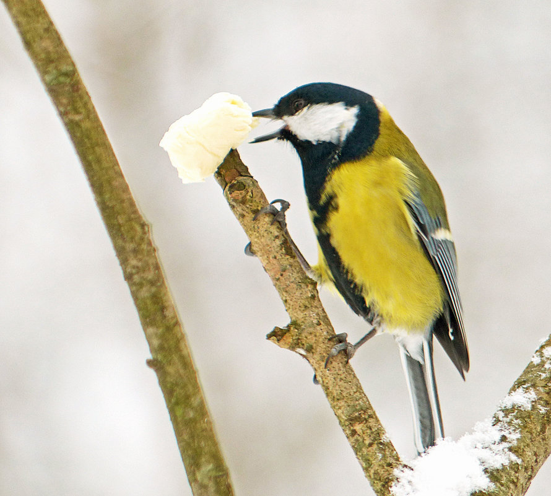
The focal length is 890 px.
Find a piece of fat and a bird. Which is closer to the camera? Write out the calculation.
Piece of fat: pixel (207, 135), depth ≈ 26.6 cm
Bird: pixel (377, 233), depth ≈ 30.7 cm
Comparison: 26.6 < 30.7
Closer: piece of fat
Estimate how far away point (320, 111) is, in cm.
31.6
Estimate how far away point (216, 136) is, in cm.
26.6
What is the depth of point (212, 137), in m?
0.27
